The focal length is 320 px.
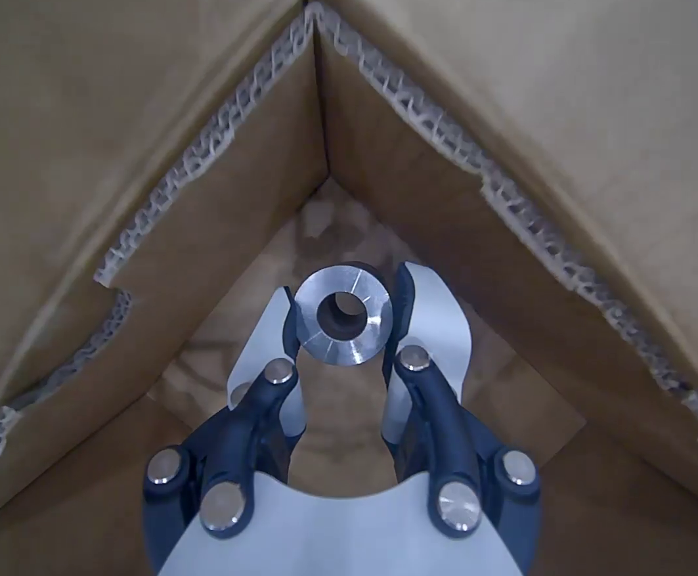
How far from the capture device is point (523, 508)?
60 mm

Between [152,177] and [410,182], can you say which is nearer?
[152,177]

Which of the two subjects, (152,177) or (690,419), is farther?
(690,419)

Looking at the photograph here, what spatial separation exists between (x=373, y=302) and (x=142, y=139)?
0.273 feet

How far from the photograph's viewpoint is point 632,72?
0.062m

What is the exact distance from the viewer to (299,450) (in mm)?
253

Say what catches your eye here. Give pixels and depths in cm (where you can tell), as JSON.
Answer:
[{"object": "cardboard box", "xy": [312, 124], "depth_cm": 12.5}, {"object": "short metal cylinder", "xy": [343, 325]}]

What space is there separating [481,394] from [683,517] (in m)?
0.129

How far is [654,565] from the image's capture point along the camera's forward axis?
149 millimetres

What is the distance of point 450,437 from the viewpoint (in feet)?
0.224

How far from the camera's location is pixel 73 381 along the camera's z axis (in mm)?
113

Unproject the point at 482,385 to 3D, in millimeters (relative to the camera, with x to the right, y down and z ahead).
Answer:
(104, 80, 246)

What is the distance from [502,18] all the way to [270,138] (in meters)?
0.073

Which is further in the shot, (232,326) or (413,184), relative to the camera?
(232,326)

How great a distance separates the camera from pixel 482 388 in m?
0.246

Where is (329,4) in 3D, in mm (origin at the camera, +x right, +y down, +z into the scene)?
(-5, -66, 70)

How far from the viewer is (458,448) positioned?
66 millimetres
